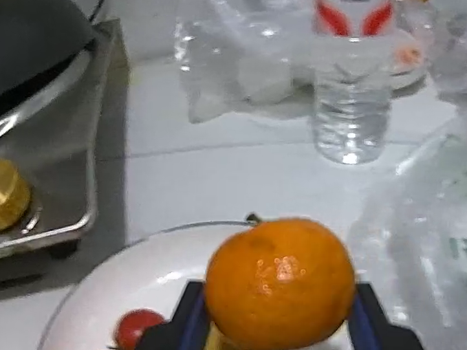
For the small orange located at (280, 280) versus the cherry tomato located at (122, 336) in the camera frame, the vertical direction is up.
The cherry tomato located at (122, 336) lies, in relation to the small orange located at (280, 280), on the left side of it in the image.
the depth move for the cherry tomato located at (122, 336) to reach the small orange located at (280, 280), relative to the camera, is closer
